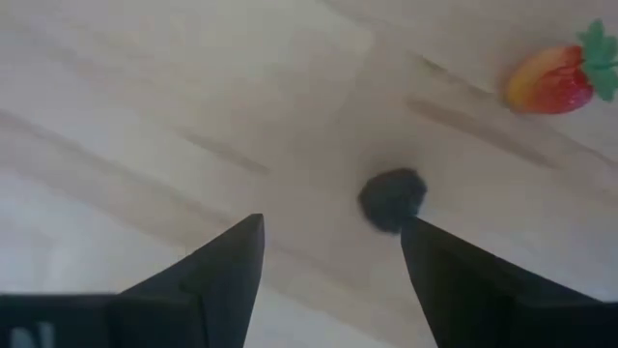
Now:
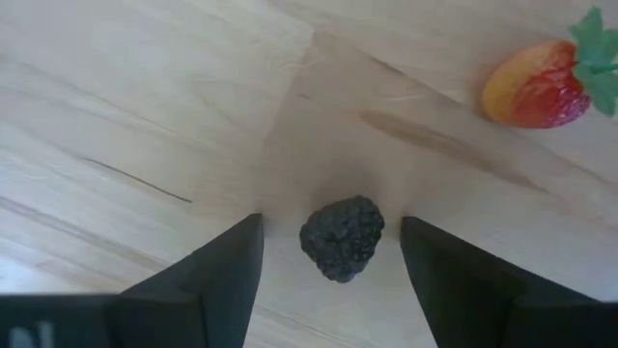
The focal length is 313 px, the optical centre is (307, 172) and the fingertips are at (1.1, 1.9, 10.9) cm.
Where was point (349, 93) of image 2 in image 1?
[400, 86]
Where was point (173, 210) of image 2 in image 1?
[251, 175]
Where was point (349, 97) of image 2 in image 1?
[400, 89]
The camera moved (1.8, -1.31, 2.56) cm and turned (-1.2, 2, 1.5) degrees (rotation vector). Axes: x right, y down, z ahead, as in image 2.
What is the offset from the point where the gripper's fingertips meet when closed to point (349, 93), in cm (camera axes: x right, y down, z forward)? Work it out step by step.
Same point in image 1: (400, 86)
Lens distortion: small
Corrected for the turn = (400, 86) rotated by (1.2, -2, -1.5) degrees = (386, 78)
Disparity in x = 386 - 349 = 37 px
Pixels from centre = 386 - 307 = 79 px
Depth = (focal length * move right - pixels from centre * move ahead) / disparity = (313 * 1.8 - 79 * 2.56) / 37 = (563.4 - 202.24) / 37 = 361.16 / 37 = 9.8 cm
Right of the camera = (x - centre x) * depth / focal length = (349 - 307) * 9.8 / 313 = 1.3 cm
Down from the camera = (y - centre y) * depth / focal length = (93 - 172) * 9.8 / 313 = -2.5 cm
From the fingertips = (right, down, depth) - fingertips = (1.3, -2.5, 9.8) - (1.1, 1.9, 10.9) = (0.2, -4.4, -1.1) cm
Is that point where the fingertips would close? no
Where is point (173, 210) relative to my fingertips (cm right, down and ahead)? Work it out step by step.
Same point in image 1: (251, 175)
Lens distortion: small
Corrected for the turn = (251, 175) rotated by (1.2, -2, -1.5) degrees = (240, 170)
Disparity in x = 240 - 173 = 67 px
Pixels from centre = 240 - 307 = -67 px
Depth = (focal length * move right - pixels from centre * move ahead) / disparity = (313 * 1.8 - (-67) * 2.56) / 67 = (563.4 - (-171.52)) / 67 = 734.92 / 67 = 11.0 cm
Right of the camera = (x - centre x) * depth / focal length = (173 - 307) * 11.0 / 313 = -4.7 cm
Down from the camera = (y - centre y) * depth / focal length = (210 - 172) * 11.0 / 313 = 1.3 cm
From the fingertips = (right, down, depth) - fingertips = (-4.7, 1.3, 11.0) - (1.1, 1.9, 10.9) = (-5.8, -0.6, 0.1) cm
Is that point where the fingertips would close? no
